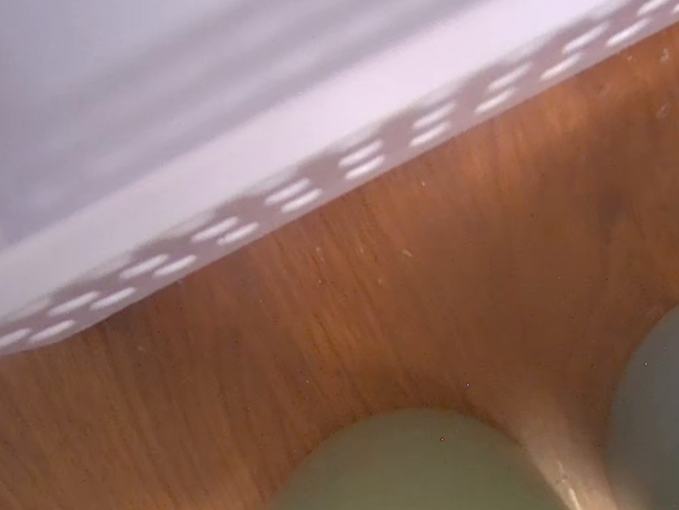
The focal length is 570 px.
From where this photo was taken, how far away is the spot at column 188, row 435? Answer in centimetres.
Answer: The camera is 15.1 centimetres from the spot at column 188, row 435.
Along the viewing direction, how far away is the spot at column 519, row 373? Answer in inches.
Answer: Somewhere near 5.5 inches.
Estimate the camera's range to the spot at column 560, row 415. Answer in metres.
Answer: Its depth is about 0.139 metres.
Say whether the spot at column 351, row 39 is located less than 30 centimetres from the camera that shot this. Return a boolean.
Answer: true
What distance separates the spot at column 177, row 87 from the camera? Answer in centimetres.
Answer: 15.3 centimetres, roughly.
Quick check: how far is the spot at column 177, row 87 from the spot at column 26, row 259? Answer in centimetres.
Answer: About 9.4 centimetres, straight-line.
